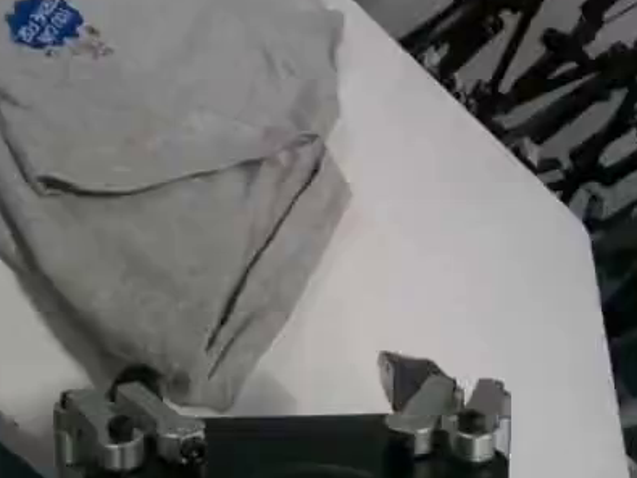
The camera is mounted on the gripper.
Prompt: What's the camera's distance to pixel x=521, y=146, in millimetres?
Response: Approx. 1196 millimetres.

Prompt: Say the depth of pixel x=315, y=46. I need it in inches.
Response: Approx. 19.7 inches.

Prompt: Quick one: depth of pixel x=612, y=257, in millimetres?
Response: Approx. 1203 millimetres.

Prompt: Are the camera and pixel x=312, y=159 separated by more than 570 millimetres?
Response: No.

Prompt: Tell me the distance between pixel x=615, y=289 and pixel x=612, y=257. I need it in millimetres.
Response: Approx. 74 millimetres.

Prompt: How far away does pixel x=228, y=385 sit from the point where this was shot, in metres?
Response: Approx. 0.245 metres.

